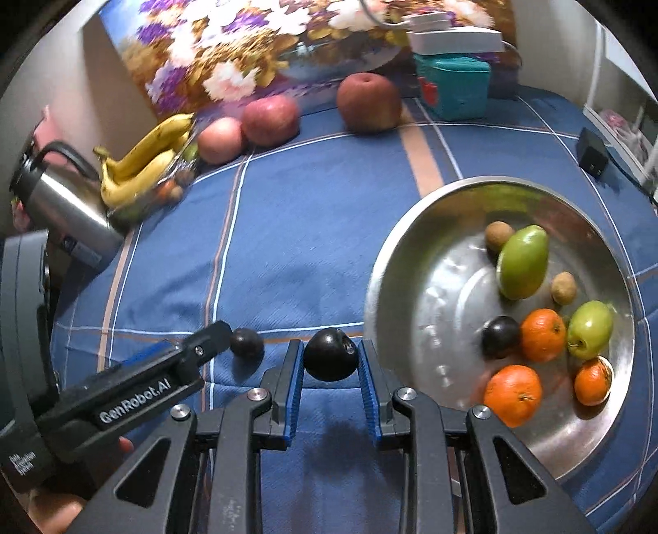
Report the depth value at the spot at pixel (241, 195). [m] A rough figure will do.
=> 0.27 m, roughly.
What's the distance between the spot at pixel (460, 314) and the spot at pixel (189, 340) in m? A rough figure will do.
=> Roughly 0.18 m.
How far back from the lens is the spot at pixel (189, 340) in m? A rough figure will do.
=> Close to 0.13 m.
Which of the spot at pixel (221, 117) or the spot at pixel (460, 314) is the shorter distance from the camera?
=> The spot at pixel (460, 314) is nearer.
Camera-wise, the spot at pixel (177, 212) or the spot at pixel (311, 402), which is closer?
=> Closer: the spot at pixel (311, 402)
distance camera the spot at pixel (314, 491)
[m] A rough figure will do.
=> The depth is 0.13 m.
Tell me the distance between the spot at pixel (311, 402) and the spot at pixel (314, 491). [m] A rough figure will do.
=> The distance is about 0.07 m.
